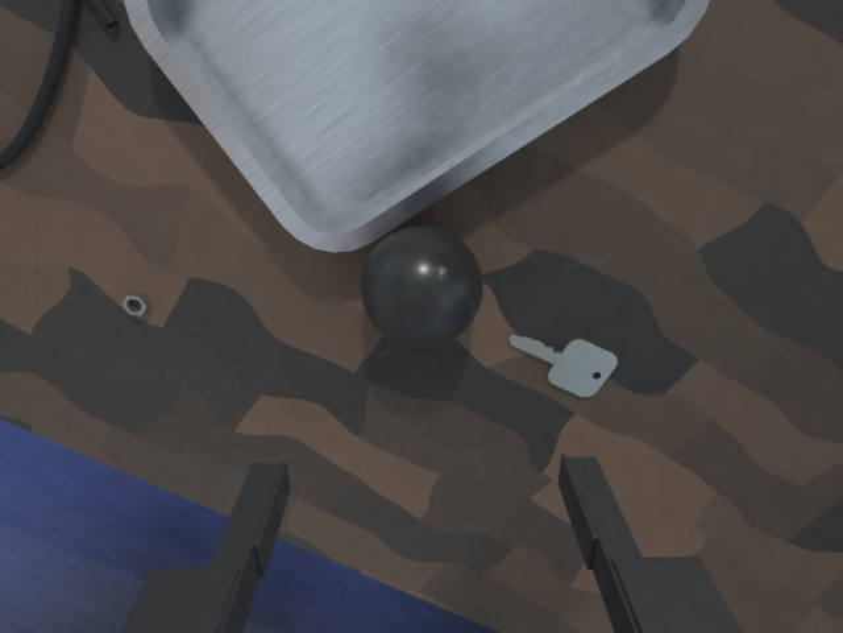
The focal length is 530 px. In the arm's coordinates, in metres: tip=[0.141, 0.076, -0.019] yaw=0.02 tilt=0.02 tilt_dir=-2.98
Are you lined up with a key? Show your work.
Key: pixel (572, 363)
Going straight down, the gripper lands at: (425, 343)
Error right in the picture ≈ 0.069 m
Error up in the picture ≈ -0.033 m
Picture right, in the arm's axes = (cos(yaw), sin(yaw)) = (cos(0.02), sin(0.02)) = (1.000, 0.020)
Picture up, in the arm's axes = (-sin(yaw), cos(yaw)) = (-0.020, 1.000)
Move = error right × picture right + error up × picture up = 0.069 × (1.000, 0.020) + (-0.033) × (-0.020, 1.000) = (0.070, -0.032) m
Target = tip + move = (0.141, 0.076) + (0.070, -0.032) = (0.211, 0.044) m
Length of the move = √(0.070² + (-0.032)²) = 0.077 m
Lined up (within 0.02 m)? 0.077 ≥ 0.02, so no
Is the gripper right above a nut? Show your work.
Nut: pixel (133, 307)
Going straight down, the gripper lands at: (425, 343)
Error right in the picture ≈ -0.135 m
Error up in the picture ≈ -0.003 m
Picture right, in the arm's axes = (cos(yaw), sin(yaw)) = (cos(0.02), sin(0.02)) = (1.000, 0.020)
Picture up, in the arm's axes = (-sin(yaw), cos(yaw)) = (-0.020, 1.000)
Move = error right × picture right + error up × picture up = -0.135 × (1.000, 0.020) + (-0.003) × (-0.020, 1.000) = (-0.135, -0.006) m
Target = tip + move = (0.141, 0.076) + (-0.135, -0.006) = (0.006, 0.070) m
Length of the move = √((-0.135)² + (-0.006)²) = 0.135 m
Lined up (within 0.02 m)? 0.135 ≥ 0.02, so no
